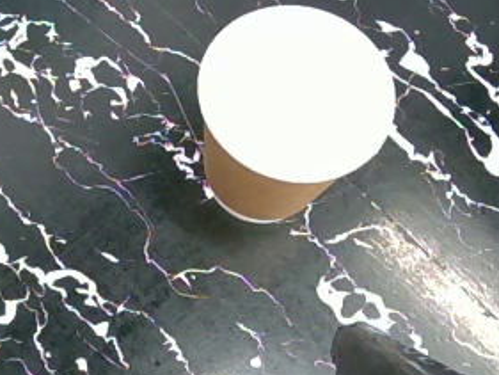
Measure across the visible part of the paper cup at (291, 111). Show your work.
Actual size ~ 8.6 cm
Opposite edges: (204, 119), (395, 103)
Size in the image = sqrt((395 - 204)**2 + (119 - 103)**2) = 192 px
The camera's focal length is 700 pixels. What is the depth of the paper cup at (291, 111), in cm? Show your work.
Depth = focal length * actual size / size in the image = 700 * 8.6 / 192 = 31.4 cm
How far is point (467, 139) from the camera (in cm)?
40.7
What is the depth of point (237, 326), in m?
0.368
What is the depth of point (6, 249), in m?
0.376
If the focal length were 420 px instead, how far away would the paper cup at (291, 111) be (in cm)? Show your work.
Depth = focal length * actual size / size in the image = 420 * 8.6 / 192 = 18.8 cm
